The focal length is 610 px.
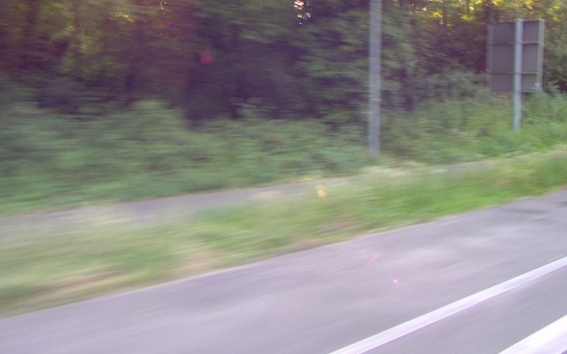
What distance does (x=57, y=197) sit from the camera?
8.66 metres

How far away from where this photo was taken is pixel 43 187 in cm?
879

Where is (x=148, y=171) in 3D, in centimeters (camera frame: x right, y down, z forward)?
(-238, -10, 1067)

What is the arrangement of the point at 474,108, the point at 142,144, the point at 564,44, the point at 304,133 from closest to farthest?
the point at 142,144 < the point at 304,133 < the point at 474,108 < the point at 564,44

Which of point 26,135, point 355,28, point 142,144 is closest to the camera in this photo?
point 26,135

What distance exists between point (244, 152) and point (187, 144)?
140 centimetres

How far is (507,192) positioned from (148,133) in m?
6.32

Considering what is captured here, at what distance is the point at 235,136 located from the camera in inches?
548

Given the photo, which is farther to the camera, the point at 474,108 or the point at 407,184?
the point at 474,108

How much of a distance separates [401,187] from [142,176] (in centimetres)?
414

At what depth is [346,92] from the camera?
15.6 metres

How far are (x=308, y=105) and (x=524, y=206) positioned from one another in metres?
7.93

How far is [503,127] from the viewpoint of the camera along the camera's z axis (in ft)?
69.0

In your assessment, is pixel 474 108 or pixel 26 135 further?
pixel 474 108

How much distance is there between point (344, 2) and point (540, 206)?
7545mm

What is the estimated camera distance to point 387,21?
15.3 m

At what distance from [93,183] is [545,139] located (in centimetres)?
1584

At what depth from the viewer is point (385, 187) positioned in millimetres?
8967

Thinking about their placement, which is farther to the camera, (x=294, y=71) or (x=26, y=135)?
(x=294, y=71)

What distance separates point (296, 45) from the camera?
15423 millimetres

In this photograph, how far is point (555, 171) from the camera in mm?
11768

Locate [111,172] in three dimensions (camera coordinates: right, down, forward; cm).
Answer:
(-306, -7, 1068)

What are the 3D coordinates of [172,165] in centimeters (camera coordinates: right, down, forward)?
(-201, -20, 1096)
